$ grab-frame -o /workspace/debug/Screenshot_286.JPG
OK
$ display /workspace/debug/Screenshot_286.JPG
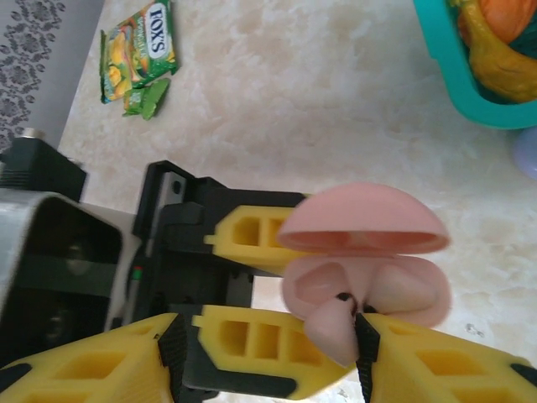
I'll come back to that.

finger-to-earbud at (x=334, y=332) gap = 2 centimeters
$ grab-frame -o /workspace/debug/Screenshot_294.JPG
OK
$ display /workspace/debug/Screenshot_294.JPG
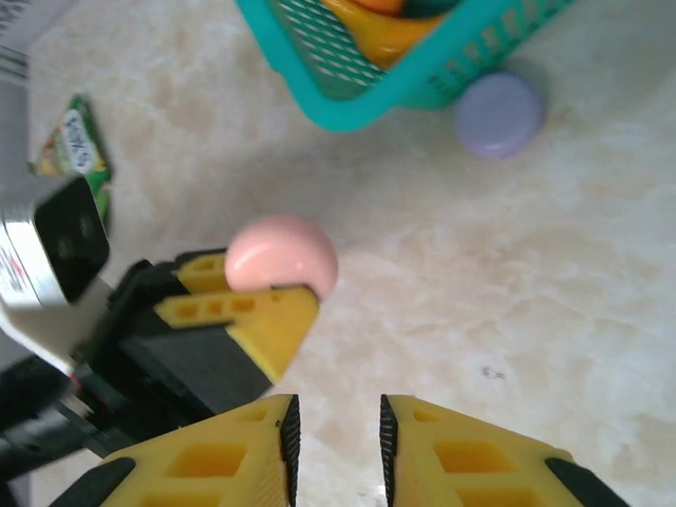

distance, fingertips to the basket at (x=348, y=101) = 14 centimeters
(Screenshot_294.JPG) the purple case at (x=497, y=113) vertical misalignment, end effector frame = 4 centimeters up
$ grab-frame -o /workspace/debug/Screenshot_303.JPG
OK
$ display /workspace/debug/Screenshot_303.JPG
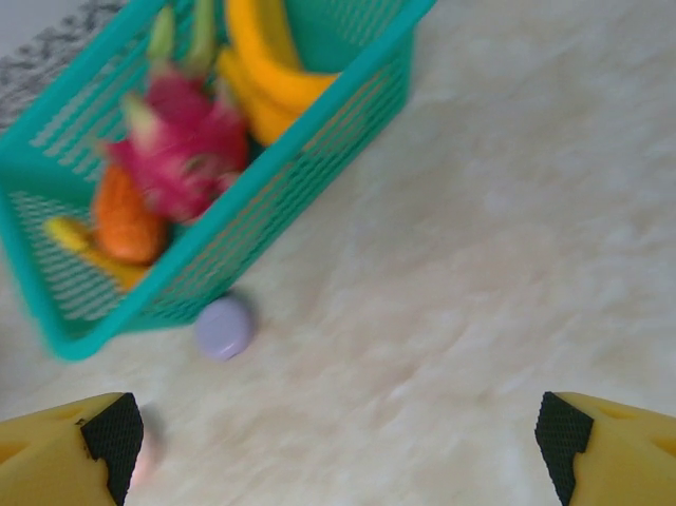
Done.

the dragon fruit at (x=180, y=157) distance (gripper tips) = 26 centimeters
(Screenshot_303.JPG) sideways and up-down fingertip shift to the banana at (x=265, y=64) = 6 centimeters to the left, 7 centimeters up
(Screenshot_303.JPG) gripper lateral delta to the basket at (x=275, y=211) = 5 centimeters to the left
